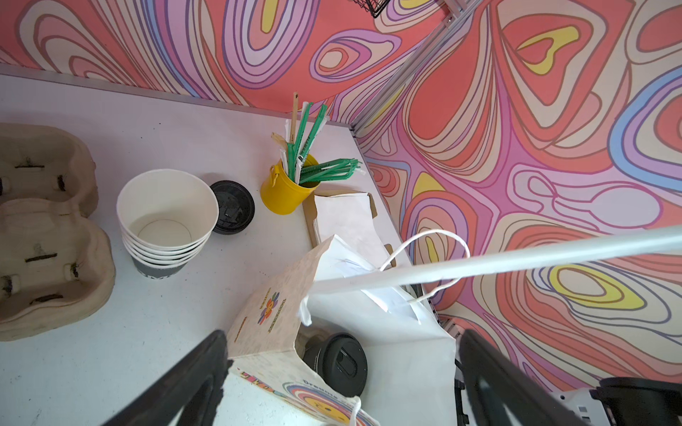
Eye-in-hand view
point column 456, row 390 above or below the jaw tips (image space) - Below.
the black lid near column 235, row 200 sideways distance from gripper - Left 206 mm.
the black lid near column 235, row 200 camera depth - 463 mm.
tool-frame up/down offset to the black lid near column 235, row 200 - Down 106 mm.
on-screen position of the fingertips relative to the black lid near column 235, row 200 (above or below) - Below.
